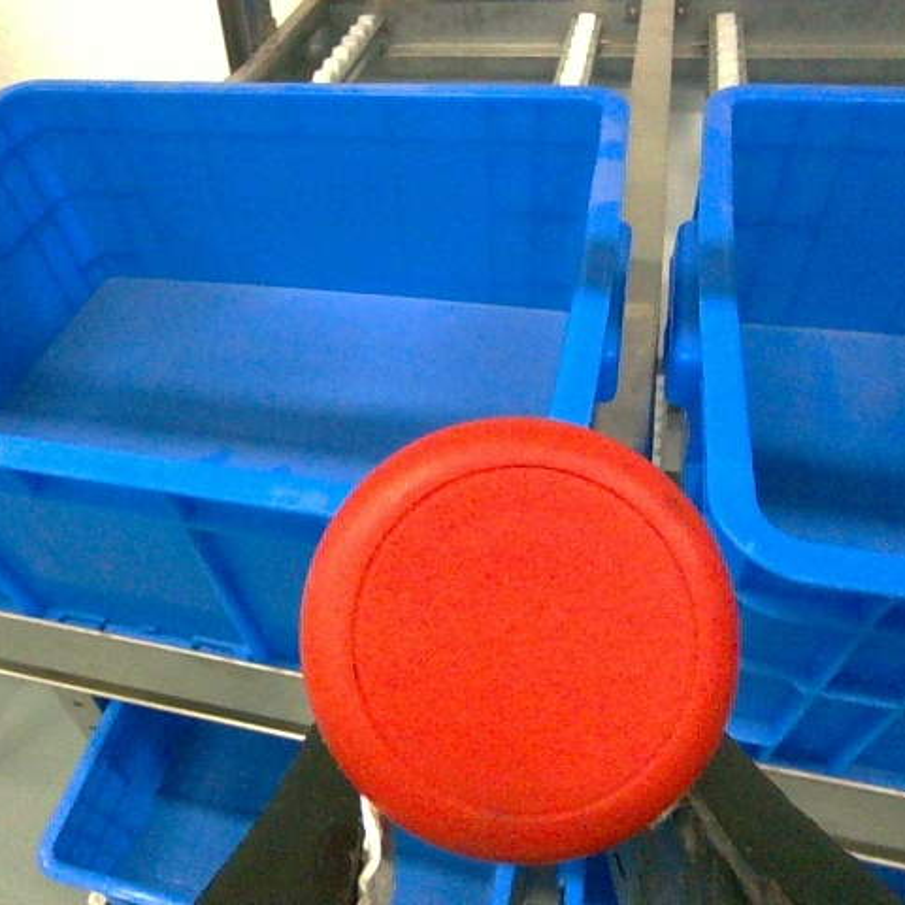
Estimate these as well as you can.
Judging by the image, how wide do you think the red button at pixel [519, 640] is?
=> 1.4 inches.
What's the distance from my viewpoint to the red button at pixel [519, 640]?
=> 2.4 inches.
